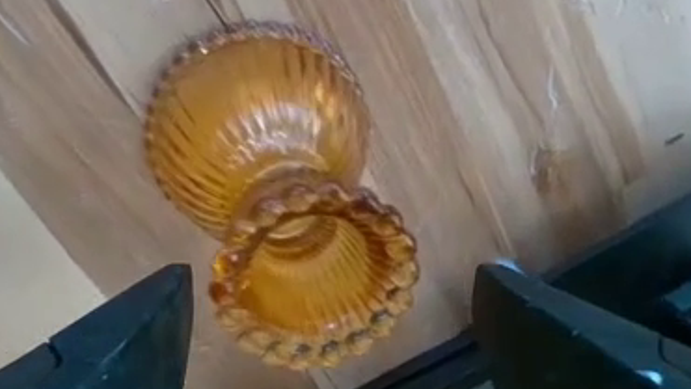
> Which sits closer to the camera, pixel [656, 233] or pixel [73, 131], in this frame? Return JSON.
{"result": "pixel [73, 131]"}
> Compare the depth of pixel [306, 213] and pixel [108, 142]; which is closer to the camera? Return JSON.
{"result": "pixel [306, 213]"}
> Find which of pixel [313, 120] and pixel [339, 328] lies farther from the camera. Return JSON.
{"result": "pixel [313, 120]"}
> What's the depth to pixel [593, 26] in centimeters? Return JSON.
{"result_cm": 20}
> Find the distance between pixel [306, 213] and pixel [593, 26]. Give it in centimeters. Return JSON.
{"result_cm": 14}
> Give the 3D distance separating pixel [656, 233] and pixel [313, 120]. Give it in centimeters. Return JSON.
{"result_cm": 13}
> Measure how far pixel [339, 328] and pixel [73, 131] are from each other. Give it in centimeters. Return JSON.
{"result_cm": 11}
